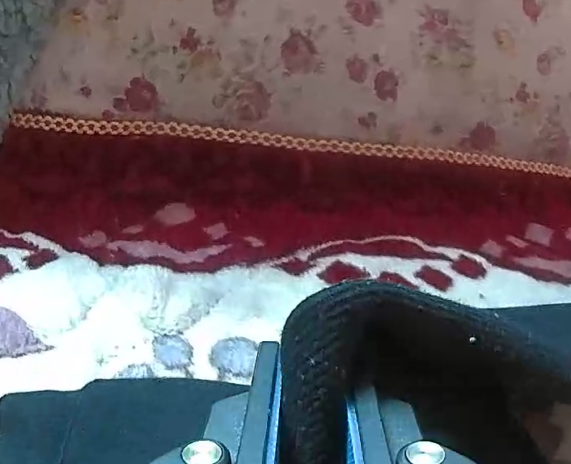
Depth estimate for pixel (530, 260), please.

32.2 centimetres

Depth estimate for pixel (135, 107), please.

32.9 centimetres

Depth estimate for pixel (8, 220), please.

30.0 centimetres

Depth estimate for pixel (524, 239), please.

34.2 centimetres

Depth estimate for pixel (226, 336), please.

24.1 centimetres

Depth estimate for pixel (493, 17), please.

34.8 centimetres

